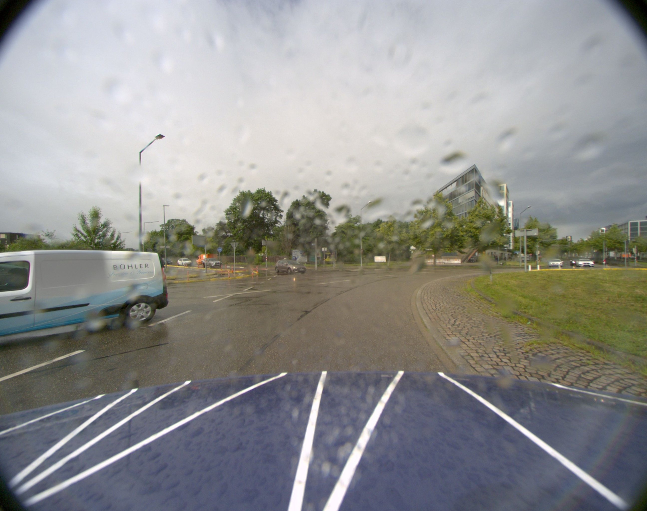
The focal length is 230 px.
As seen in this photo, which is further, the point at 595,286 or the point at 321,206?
the point at 321,206

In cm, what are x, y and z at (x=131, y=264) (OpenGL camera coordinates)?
(-466, -15, -550)

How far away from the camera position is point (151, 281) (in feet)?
18.7

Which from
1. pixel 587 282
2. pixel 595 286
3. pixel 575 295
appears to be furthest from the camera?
pixel 587 282

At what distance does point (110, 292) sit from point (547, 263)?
2611 inches

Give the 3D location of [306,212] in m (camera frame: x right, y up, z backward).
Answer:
(-3.69, 9.08, -45.19)

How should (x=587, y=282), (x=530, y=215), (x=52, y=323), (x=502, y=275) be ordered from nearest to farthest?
1. (x=52, y=323)
2. (x=587, y=282)
3. (x=502, y=275)
4. (x=530, y=215)

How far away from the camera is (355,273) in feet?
76.5

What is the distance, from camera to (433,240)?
1489 inches

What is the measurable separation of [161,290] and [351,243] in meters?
52.7

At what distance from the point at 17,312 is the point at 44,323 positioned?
0.43m

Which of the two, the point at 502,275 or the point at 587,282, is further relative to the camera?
the point at 502,275

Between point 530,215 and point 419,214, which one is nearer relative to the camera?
point 419,214

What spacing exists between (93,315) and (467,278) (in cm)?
1760

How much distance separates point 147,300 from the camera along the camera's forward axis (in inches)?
220

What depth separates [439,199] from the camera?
3925 centimetres

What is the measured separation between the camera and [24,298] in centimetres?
419

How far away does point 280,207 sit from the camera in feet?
213

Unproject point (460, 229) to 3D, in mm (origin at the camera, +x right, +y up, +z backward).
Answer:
(21661, 4548, -36266)

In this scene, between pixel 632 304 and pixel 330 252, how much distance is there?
47260 millimetres

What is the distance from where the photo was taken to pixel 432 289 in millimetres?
10458

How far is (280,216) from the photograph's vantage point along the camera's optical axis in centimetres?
6376

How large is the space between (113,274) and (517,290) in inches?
506
